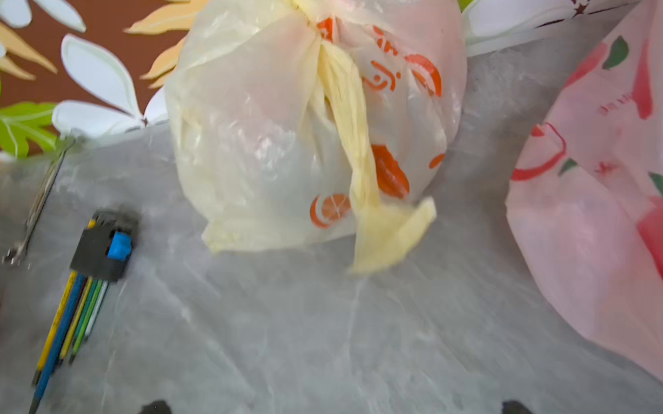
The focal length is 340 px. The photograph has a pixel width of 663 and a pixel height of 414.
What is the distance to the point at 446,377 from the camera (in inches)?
8.83

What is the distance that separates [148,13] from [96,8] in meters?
0.046

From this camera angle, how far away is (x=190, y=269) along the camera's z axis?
0.315 metres

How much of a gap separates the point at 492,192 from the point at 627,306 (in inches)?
4.77

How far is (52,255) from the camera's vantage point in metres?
0.368

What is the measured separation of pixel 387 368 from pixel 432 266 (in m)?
0.078

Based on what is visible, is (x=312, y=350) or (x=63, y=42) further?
(x=63, y=42)

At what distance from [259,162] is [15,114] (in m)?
0.423

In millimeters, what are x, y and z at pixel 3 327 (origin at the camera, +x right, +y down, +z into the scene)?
(-336, 116, 341)

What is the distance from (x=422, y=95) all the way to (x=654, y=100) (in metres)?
0.124

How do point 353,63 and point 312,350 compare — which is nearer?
point 353,63

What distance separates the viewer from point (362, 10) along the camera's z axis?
0.752ft

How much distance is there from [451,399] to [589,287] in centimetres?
10.6

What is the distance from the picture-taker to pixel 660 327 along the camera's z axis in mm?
158

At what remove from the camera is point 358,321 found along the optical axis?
0.255 meters

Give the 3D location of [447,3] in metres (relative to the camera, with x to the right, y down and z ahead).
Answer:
(0.083, -0.134, 0.249)

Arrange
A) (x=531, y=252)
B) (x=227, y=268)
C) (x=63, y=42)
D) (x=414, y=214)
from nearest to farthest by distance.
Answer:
1. (x=414, y=214)
2. (x=531, y=252)
3. (x=227, y=268)
4. (x=63, y=42)

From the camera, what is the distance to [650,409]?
191mm

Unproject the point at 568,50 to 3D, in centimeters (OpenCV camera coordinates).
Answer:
(21.4, -13.1, 31.4)

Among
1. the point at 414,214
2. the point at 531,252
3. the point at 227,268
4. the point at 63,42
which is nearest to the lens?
the point at 414,214

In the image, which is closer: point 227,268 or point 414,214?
point 414,214

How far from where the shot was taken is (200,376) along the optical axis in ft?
0.878

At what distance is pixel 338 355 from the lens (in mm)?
248
